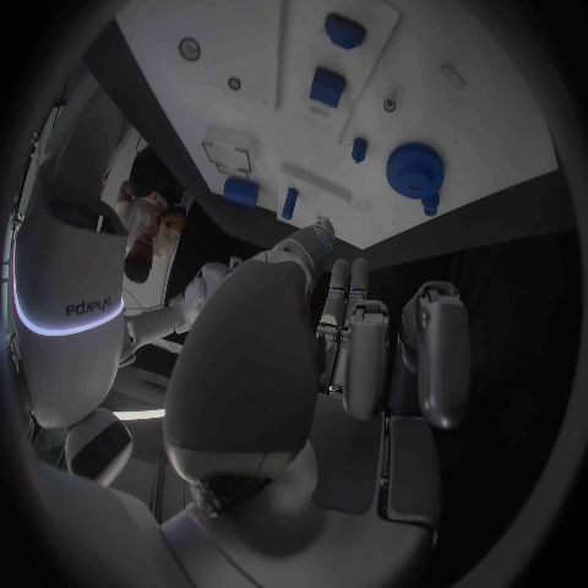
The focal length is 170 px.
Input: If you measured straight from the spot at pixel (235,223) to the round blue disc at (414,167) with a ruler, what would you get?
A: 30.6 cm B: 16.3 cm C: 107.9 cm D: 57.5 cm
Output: D
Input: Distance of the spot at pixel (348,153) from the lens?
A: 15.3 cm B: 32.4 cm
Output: A
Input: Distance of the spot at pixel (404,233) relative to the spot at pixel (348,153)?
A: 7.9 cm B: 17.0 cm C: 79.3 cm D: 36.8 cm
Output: B
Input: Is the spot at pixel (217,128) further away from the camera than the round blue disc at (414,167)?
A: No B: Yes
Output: B
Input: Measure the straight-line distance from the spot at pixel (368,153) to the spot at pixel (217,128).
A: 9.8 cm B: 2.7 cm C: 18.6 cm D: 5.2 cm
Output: C
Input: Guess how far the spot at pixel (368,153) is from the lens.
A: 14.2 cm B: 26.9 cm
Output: A
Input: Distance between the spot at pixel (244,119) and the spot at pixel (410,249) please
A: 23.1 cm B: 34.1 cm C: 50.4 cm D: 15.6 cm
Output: B
